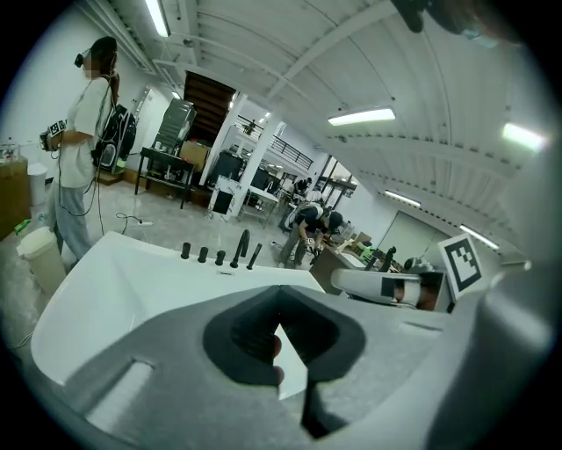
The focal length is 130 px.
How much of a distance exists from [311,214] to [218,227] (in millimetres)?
1645

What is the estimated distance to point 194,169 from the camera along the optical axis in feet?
7.73

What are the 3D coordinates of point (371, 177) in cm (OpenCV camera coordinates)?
(339.2, -174.6, 434.7)

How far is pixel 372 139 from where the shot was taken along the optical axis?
7.350 ft

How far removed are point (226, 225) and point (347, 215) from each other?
643.6 centimetres

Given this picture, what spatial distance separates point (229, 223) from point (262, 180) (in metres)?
1.50

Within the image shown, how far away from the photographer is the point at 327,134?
3.06 m

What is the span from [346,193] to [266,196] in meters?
6.28

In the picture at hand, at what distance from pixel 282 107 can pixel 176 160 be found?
251.2 centimetres

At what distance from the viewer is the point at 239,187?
2435 mm

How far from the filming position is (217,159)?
2.99m

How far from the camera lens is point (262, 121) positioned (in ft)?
22.52

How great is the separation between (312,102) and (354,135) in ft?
4.09

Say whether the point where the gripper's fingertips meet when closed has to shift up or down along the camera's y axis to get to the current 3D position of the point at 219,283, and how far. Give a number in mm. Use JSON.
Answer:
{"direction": "down", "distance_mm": 320}

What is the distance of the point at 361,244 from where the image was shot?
550.9cm

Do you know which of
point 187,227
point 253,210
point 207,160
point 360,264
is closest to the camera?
point 360,264

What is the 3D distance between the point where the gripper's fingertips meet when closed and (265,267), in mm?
906

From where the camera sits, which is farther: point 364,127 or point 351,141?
point 351,141

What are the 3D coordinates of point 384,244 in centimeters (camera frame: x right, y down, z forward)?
(463.3, 94.0, 510.6)

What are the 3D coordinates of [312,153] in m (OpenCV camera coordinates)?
(2.191, -5.045, 8.723)

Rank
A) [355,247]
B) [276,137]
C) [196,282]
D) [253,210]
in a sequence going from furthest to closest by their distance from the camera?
[276,137] → [355,247] → [253,210] → [196,282]

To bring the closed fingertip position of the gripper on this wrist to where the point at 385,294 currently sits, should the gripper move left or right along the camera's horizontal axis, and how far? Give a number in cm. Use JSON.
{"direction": "right", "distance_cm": 10.4}

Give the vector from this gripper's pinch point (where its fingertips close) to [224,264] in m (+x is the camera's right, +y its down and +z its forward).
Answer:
(-0.365, 0.198, 0.668)

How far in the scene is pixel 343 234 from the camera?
6.43 meters

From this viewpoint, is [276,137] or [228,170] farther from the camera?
[276,137]

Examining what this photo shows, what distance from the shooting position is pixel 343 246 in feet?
4.83

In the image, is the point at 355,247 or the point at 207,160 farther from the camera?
the point at 355,247
